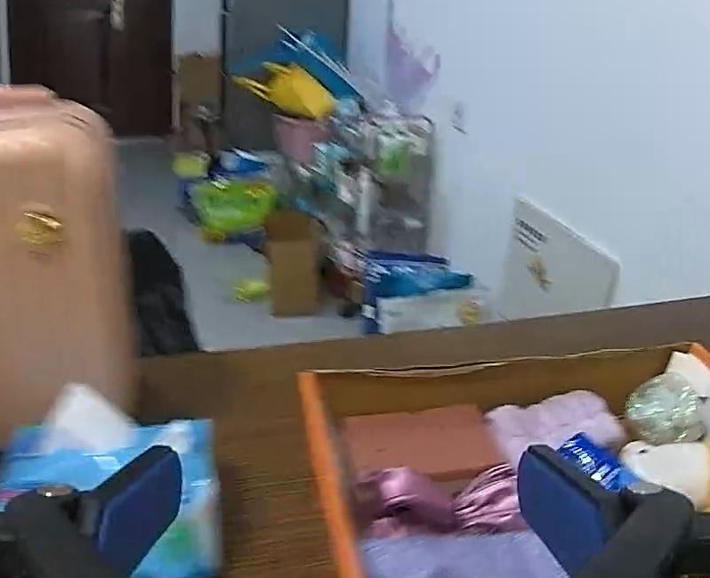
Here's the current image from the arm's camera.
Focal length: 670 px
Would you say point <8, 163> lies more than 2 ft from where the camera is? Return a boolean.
False

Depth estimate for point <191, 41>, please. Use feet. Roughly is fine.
Approx. 14 ft.

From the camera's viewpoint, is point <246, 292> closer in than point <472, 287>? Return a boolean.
False

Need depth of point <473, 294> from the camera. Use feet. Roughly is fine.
Approx. 6 ft.

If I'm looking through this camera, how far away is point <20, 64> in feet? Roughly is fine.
Approx. 13 ft.

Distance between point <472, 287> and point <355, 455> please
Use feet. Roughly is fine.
Approx. 5 ft.

